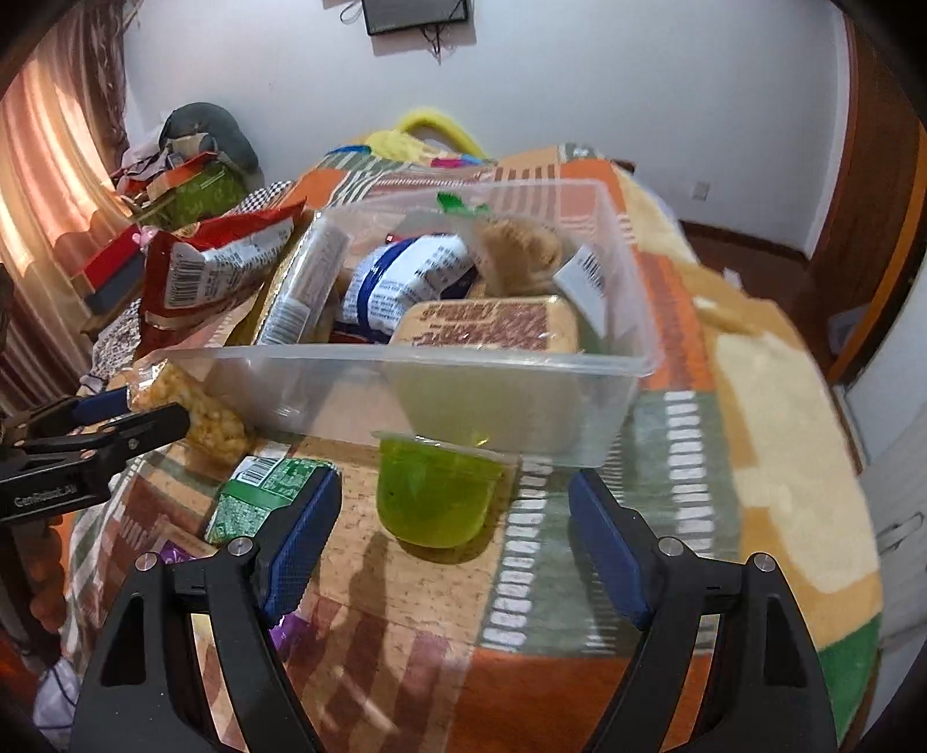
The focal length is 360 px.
The green jelly cup is approximately 4 centimetres in width.
Between the green packet at <261, 493> and the green jelly cup, the one that lies farther from the camera is the green packet.
distance from the yellow puffed-corn packet at <197, 417> to the red snack bag at <203, 273> is roughly 7 centimetres
From where the picture was taken, the yellow puffed-corn packet at <197, 417> is about 15 centimetres away.
